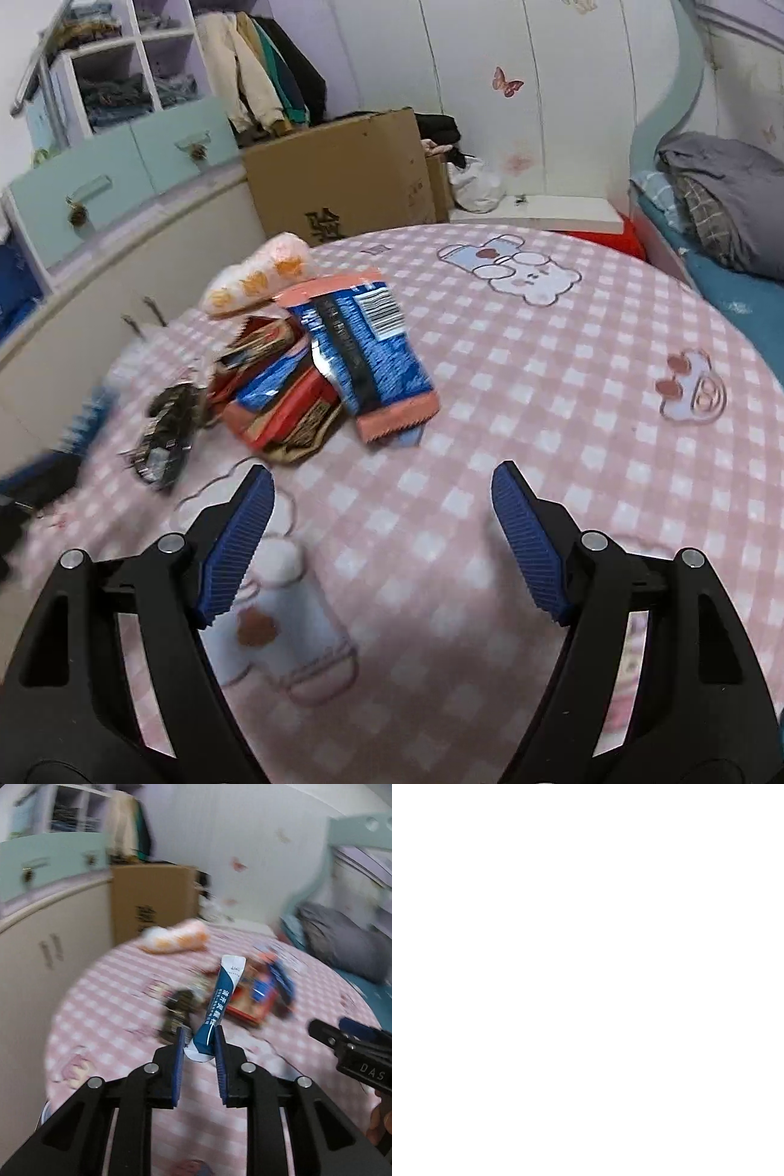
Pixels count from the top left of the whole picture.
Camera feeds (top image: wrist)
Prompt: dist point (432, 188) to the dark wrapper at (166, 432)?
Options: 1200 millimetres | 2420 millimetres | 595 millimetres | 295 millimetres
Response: 1200 millimetres

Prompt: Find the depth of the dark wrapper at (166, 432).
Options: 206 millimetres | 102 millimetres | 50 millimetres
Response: 206 millimetres

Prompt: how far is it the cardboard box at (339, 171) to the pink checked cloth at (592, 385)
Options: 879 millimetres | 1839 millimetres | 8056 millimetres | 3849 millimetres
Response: 879 millimetres

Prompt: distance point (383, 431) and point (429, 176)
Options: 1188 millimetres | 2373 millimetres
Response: 1188 millimetres

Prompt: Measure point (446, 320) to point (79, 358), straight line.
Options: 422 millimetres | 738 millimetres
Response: 738 millimetres

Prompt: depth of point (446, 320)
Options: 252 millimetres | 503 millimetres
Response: 252 millimetres

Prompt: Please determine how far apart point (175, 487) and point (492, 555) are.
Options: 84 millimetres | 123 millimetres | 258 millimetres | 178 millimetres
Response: 178 millimetres

